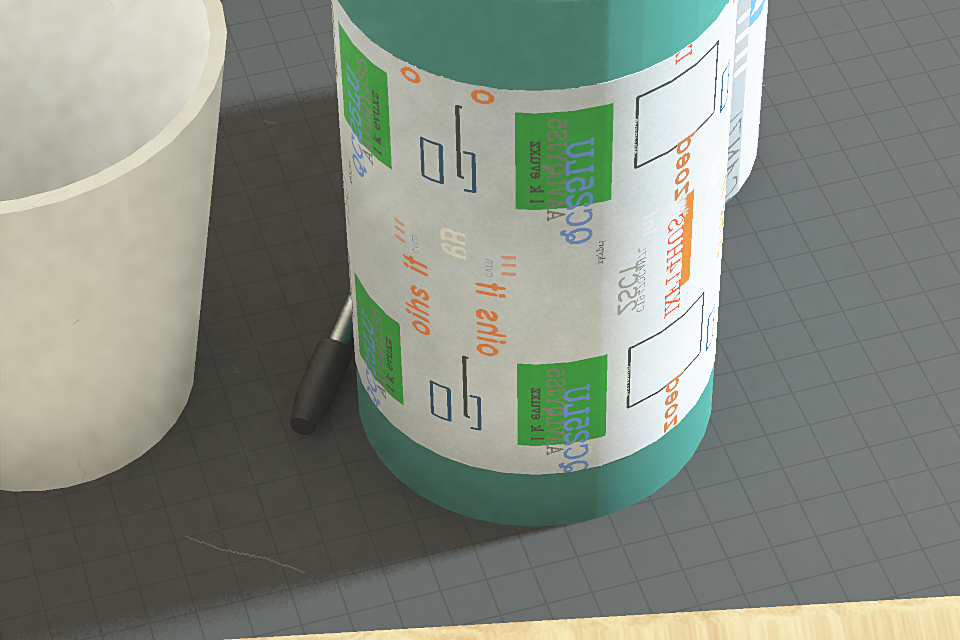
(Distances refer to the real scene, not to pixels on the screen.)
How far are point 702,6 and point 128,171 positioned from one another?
0.100 metres

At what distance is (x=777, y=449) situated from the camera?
0.563m

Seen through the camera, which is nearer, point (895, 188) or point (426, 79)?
point (426, 79)

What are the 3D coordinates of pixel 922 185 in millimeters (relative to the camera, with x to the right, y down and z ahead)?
(92, -28, 613)

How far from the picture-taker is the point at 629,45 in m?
0.469

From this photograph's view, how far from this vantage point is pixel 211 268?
1.965ft

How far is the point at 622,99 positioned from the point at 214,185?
0.524ft

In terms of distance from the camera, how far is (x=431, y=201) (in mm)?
496

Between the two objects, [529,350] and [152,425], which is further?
[152,425]

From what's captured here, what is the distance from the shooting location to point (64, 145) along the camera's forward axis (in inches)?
22.70

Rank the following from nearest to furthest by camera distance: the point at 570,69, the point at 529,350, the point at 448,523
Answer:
the point at 570,69 → the point at 529,350 → the point at 448,523

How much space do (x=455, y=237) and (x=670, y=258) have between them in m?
0.039

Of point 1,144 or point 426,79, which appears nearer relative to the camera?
point 426,79

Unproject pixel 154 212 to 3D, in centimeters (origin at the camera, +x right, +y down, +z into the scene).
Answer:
(-5.6, -1.9, 51.0)

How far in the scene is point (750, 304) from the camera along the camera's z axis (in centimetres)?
59.0

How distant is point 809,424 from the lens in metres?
0.567

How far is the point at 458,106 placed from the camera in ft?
1.566

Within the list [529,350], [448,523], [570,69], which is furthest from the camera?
[448,523]

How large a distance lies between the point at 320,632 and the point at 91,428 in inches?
2.28

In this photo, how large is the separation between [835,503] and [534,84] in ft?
0.407

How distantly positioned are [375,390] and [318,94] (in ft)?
0.353

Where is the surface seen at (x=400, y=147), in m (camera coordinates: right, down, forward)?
(-0.013, -0.029, 0.492)

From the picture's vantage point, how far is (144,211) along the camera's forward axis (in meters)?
0.507
